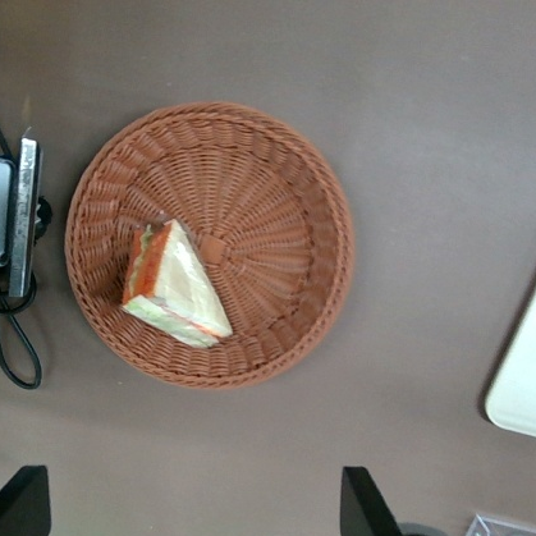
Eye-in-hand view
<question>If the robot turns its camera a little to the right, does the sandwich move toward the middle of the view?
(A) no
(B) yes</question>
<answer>A</answer>
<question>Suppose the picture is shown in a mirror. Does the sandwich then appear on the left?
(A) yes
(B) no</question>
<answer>B</answer>
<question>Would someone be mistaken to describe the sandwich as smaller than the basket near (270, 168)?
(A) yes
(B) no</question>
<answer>B</answer>
